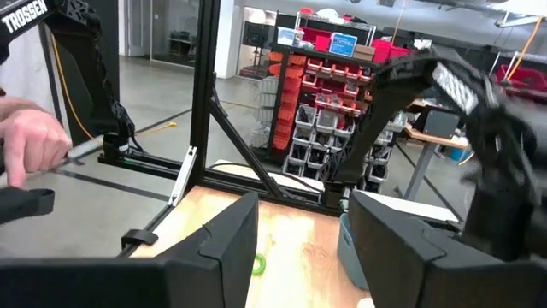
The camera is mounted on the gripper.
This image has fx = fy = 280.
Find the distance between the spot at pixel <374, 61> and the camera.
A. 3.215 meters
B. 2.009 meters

B.

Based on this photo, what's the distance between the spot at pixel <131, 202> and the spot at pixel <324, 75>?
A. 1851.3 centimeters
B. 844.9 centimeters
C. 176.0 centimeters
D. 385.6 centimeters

C.

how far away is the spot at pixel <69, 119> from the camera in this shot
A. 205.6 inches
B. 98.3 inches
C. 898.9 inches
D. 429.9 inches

B.

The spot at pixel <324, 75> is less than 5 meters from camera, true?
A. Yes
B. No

A.

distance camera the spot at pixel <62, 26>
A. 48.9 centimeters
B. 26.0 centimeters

A.

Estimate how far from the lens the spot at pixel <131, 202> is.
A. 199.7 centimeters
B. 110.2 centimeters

A.

